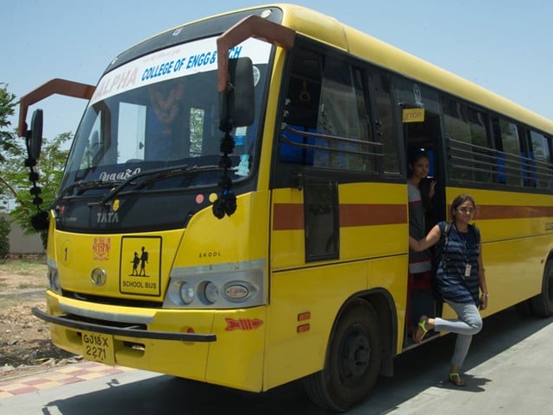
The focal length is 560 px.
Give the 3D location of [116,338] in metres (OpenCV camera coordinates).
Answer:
(-1.13, 0.93, 4.00)

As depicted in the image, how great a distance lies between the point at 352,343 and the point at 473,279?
1659 mm

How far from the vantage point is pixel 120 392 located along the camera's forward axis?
546 centimetres

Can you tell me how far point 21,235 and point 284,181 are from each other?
81.0 feet

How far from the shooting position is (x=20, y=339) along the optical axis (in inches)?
303

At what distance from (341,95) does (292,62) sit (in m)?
0.68

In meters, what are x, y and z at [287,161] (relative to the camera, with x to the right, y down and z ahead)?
(0.08, -0.33, 4.05)

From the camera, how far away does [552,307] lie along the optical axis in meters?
9.45

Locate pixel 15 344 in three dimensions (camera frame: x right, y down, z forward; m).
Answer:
(-3.41, 1.79, 7.37)

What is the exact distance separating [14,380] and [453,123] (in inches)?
217

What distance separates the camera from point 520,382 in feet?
18.7

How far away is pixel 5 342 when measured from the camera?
24.4ft

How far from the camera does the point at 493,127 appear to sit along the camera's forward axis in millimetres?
7467

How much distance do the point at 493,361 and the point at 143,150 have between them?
4.80 meters

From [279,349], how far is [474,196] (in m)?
3.77

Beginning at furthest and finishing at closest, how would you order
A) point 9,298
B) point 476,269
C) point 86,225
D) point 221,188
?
point 9,298, point 476,269, point 86,225, point 221,188

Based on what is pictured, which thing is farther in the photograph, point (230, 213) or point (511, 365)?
point (511, 365)

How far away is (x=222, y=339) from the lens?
366 centimetres

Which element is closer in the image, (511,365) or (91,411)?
(91,411)

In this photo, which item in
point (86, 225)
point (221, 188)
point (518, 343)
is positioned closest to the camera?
point (221, 188)

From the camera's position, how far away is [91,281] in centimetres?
432

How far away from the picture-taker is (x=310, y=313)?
4.14 meters

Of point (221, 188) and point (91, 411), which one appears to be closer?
point (221, 188)
